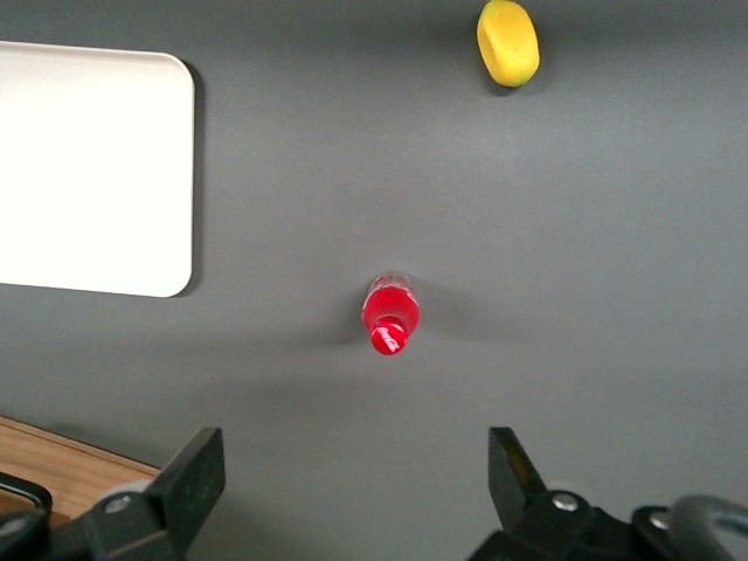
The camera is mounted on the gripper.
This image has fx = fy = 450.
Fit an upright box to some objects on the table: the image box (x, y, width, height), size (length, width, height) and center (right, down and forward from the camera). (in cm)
red bottle: [362, 273, 58, 82], [4.4, 4.3, 18.0], [1.6, 1.8, 42.3] cm

